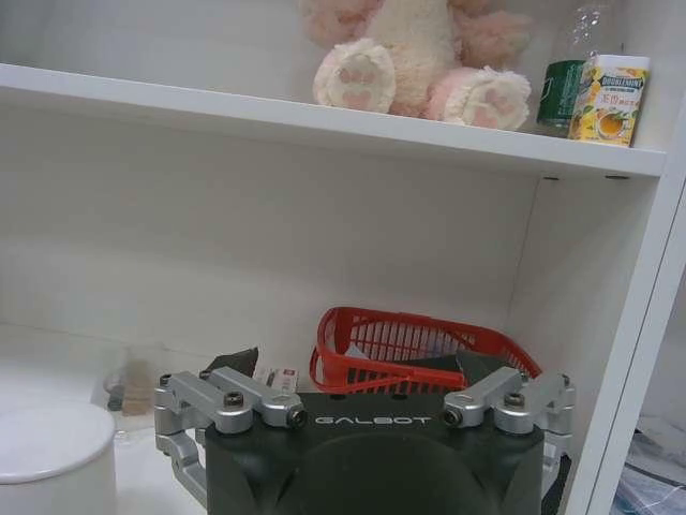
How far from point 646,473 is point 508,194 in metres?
0.34

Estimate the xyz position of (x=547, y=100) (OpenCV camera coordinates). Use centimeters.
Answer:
(20.8, -16.0, 41.4)

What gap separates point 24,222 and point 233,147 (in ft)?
1.11

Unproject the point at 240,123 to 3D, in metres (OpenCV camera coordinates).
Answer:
(-0.087, -0.123, 0.376)

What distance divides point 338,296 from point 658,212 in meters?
0.38

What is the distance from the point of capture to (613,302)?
355 mm

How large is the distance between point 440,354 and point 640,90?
0.38 m

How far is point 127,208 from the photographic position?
0.60 meters

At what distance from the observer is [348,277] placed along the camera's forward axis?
596 mm

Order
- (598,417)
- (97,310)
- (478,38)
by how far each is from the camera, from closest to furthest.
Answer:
1. (598,417)
2. (478,38)
3. (97,310)

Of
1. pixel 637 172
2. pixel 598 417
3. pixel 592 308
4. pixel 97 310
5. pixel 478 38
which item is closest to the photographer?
pixel 637 172

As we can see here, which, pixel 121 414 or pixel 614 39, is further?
pixel 121 414

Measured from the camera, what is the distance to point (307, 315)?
610mm

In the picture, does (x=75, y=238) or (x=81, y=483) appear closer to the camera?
(x=81, y=483)

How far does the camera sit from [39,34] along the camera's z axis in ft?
1.86

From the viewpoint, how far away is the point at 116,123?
1.904 ft

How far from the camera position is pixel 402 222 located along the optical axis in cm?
57.6

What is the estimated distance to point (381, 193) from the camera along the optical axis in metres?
0.57

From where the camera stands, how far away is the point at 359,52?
1.106 feet

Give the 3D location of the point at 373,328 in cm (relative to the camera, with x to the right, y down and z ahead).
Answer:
(5.0, 9.7, 59.5)

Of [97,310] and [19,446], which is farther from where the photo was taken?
[97,310]

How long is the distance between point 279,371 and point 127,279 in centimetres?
26.7

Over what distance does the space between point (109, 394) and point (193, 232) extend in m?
0.24
